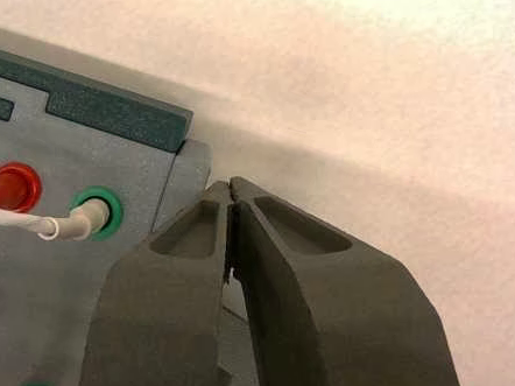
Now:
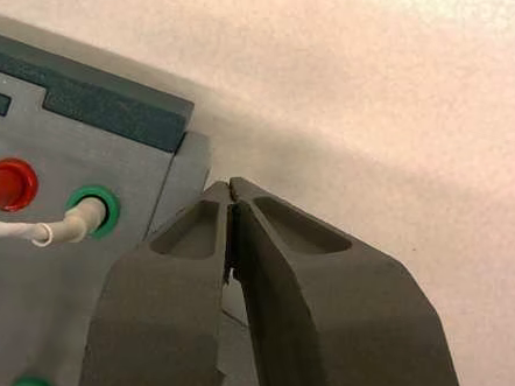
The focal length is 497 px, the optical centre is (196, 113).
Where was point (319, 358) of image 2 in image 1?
on the gripper
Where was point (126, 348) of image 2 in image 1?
on the gripper
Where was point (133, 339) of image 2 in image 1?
on the gripper
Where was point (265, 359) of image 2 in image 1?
on the gripper
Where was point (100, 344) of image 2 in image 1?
on the gripper
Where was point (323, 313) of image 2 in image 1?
on the gripper
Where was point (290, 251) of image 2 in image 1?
on the gripper
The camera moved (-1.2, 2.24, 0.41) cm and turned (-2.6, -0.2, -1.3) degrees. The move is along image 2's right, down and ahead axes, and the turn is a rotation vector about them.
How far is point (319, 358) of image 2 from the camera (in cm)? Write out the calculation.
In image 1: it moves with the camera, so can't triangulate
Estimated depth ≈ 7.0 cm
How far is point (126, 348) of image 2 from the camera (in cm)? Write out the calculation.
In image 1: it moves with the camera, so can't triangulate
Estimated depth ≈ 6.9 cm
